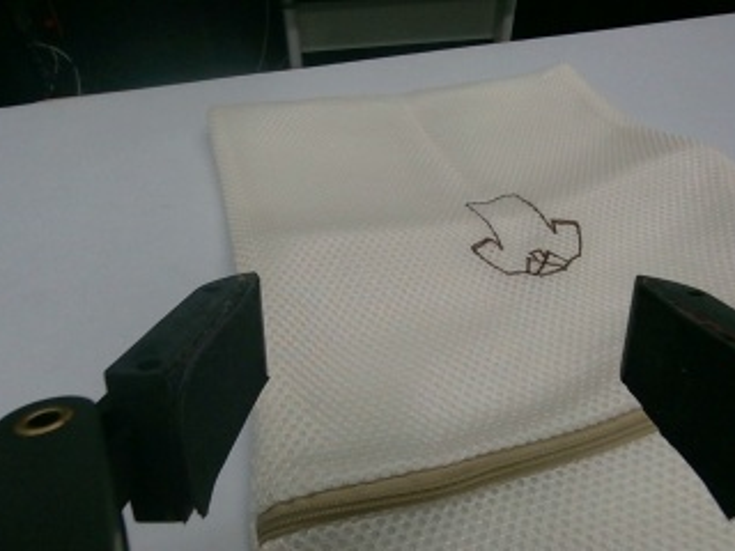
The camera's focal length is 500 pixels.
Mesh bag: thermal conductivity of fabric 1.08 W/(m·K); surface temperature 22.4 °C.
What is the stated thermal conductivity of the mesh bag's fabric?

The stated thermal conductivity of the mesh bag's fabric is 1.08 W/(m·K).

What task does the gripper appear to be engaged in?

The gripper appears to be positioned over a mesh laundry bag, possibly to handle it.

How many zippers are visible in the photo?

One

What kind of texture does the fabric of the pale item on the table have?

A mesh, honeycomb-like texture

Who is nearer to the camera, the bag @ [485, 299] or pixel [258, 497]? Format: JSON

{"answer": "pixel [258, 497]"}

